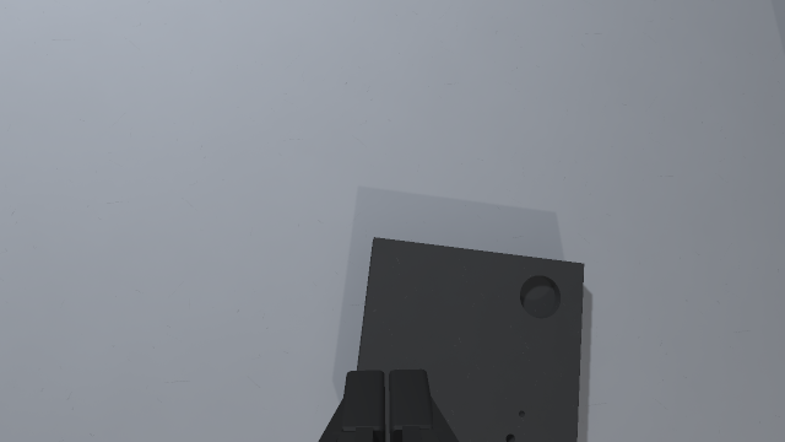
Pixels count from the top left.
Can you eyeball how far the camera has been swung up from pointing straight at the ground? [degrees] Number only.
10

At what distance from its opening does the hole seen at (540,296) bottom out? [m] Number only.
0.009

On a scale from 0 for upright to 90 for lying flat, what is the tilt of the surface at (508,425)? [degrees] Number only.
90

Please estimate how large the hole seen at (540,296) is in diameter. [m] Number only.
0.033

